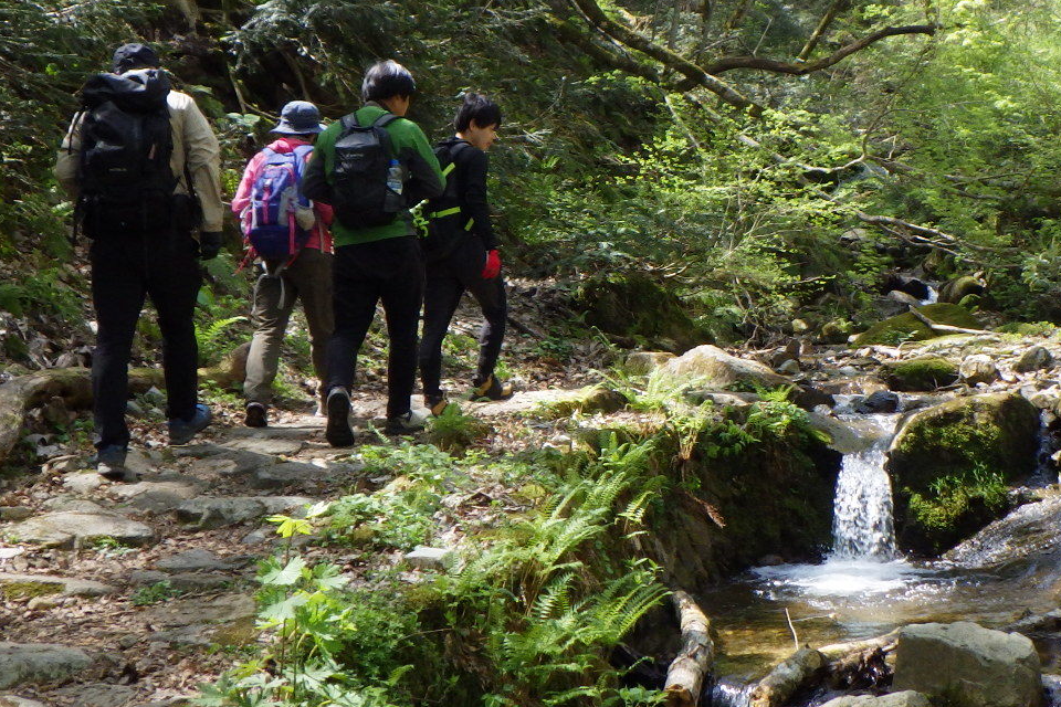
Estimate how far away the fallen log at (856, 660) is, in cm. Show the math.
Opposite edges: (816, 649), (893, 649)
True size ≈ 37.3 cm
Size in pixels = 893 - 816 = 77 px
Focal length ≈ 1200 px
Depth = focal length × true size / size in pixels = 1200 × 37.3 / 77 = 581.3 cm
